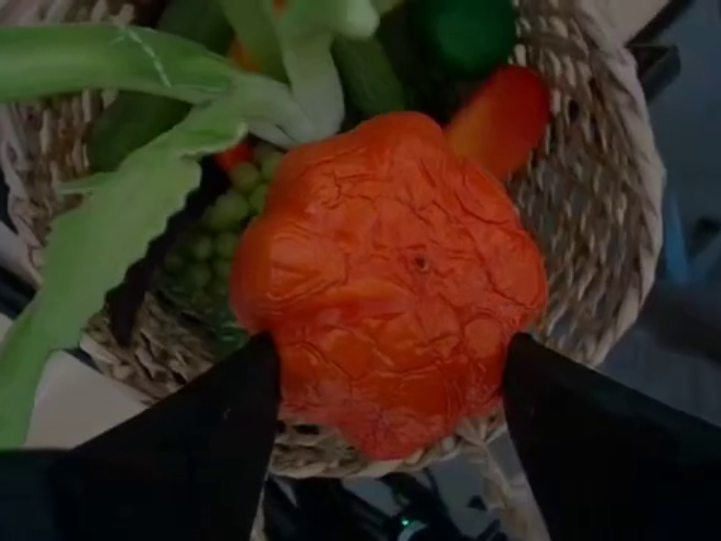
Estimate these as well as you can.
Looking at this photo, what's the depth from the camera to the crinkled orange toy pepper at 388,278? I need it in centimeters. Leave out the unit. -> 10.0
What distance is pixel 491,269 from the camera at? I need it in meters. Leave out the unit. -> 0.107
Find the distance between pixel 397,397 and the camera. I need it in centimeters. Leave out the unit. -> 10.1
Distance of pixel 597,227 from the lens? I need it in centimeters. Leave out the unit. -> 27.1
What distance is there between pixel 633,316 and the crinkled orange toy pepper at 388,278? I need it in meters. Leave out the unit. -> 0.186
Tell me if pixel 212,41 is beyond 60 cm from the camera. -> no
